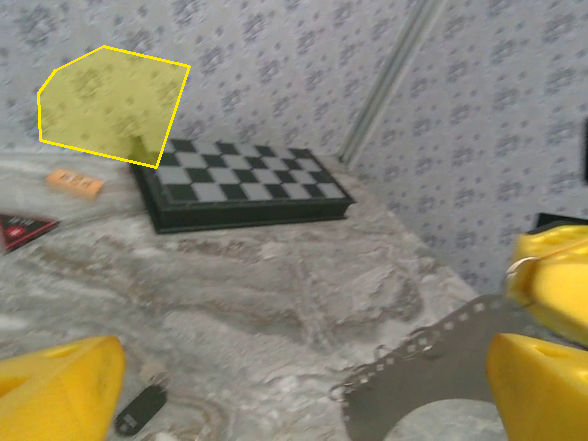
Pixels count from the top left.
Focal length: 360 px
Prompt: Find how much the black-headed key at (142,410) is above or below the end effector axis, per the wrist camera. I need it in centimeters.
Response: 20.8 cm down

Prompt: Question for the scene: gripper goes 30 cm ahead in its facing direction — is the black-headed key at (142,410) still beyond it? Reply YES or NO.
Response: NO

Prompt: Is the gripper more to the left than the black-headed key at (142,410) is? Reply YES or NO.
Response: NO

